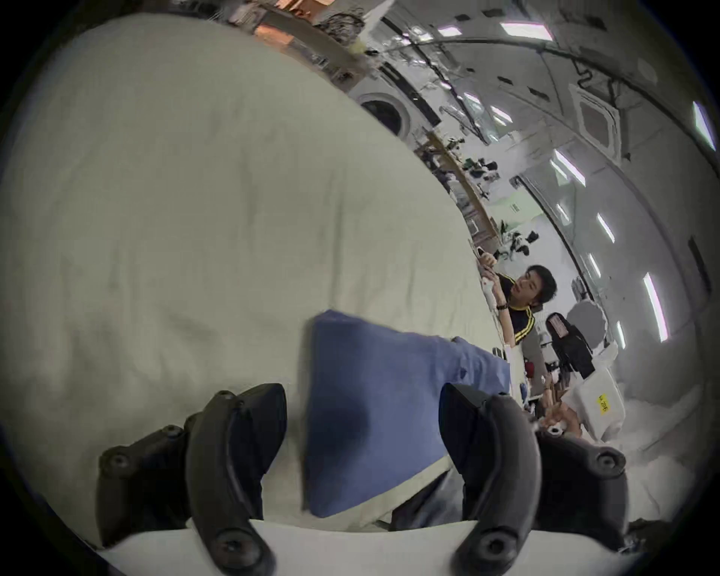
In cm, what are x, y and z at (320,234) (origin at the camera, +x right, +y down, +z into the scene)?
(-3.9, -5.4, 20.3)

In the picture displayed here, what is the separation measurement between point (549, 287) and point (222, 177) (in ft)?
4.135

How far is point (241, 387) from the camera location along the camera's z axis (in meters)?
0.104

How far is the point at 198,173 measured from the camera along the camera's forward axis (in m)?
0.120

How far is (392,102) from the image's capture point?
1021 millimetres

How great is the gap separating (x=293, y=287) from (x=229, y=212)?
7.7 cm

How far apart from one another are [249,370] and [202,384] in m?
0.031

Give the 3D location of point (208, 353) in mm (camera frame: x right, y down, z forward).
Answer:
(-85, 36, 97)

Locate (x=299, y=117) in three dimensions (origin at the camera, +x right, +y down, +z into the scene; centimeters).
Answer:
(-9.8, -27.9, 26.6)

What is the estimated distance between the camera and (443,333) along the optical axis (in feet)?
1.083

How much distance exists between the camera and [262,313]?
132 millimetres

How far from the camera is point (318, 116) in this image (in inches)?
12.51

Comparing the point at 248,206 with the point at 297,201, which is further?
the point at 297,201

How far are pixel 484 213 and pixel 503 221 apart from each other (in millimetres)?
2272

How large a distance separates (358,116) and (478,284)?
2.345 ft

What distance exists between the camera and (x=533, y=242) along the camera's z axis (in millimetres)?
3348

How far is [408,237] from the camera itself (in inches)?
14.37

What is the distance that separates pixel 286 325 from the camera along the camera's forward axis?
142 millimetres

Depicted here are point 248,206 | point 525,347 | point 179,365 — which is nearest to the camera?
point 179,365

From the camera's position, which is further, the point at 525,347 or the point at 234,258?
the point at 525,347

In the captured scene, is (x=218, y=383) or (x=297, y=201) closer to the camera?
(x=218, y=383)

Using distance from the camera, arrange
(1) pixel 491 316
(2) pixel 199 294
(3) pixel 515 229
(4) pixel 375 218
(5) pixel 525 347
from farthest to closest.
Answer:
(3) pixel 515 229 → (5) pixel 525 347 → (1) pixel 491 316 → (4) pixel 375 218 → (2) pixel 199 294

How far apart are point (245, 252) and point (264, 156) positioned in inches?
4.76
